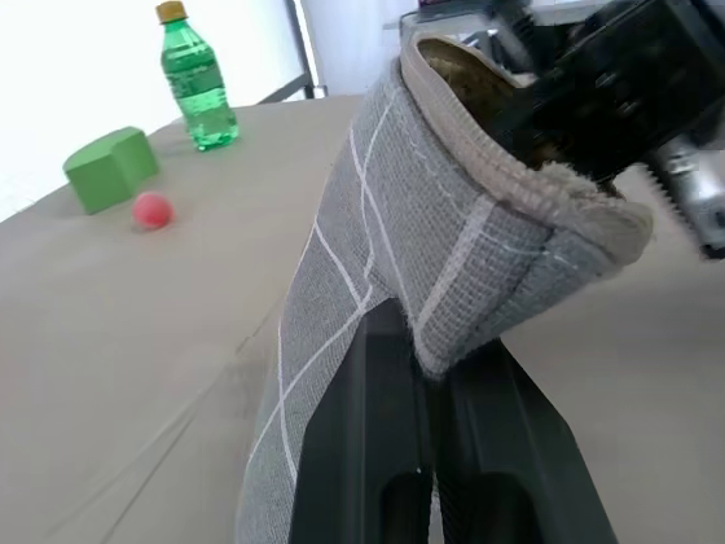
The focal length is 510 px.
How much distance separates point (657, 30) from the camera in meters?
0.137

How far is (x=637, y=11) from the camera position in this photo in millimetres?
137

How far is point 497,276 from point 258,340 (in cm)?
23.3

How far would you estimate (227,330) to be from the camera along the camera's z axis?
292mm

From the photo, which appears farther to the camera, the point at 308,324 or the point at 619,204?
the point at 308,324

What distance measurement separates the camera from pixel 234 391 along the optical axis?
0.249 m

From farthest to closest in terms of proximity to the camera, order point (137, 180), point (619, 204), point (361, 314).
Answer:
1. point (137, 180)
2. point (361, 314)
3. point (619, 204)

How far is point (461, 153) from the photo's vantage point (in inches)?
2.66

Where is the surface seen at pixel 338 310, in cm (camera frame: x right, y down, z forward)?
(-0.5, 0.9, 11.3)

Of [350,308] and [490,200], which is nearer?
[490,200]

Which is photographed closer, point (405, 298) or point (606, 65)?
point (405, 298)

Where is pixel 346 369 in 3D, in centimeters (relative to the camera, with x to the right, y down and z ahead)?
(-0.2, 1.3, 6.8)

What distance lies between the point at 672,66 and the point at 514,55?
1.88 inches

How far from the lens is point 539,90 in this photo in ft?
0.467

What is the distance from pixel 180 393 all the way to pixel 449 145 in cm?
22.7

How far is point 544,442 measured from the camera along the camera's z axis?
0.194 feet

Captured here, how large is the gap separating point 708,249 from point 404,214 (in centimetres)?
15.0

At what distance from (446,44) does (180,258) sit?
30.5 cm

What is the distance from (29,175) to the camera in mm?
730

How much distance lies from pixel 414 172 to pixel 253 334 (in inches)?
8.76

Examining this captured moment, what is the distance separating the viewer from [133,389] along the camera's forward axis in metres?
0.267

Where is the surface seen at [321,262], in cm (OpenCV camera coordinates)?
(-1.0, -0.2, 12.6)

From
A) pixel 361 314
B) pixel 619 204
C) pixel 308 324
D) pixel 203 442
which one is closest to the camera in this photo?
pixel 619 204
